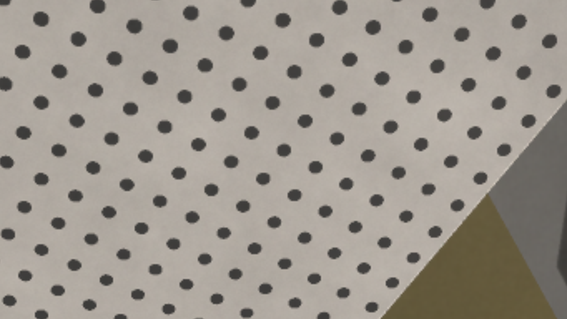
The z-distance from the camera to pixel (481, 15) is thirty-two centimetres.
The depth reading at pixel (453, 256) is one hundred twenty-three centimetres.
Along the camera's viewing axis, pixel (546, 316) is one hundred twenty-nine centimetres out.
